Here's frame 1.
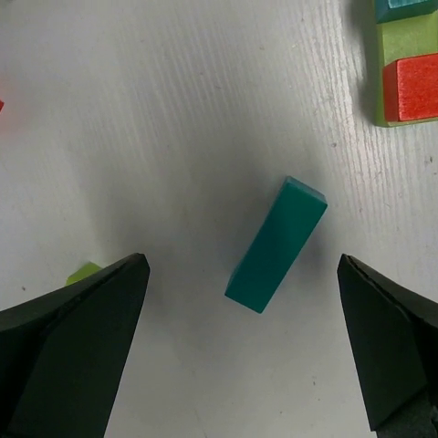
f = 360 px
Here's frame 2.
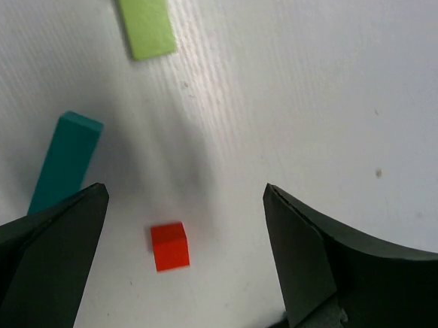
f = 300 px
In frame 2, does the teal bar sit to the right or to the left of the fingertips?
left

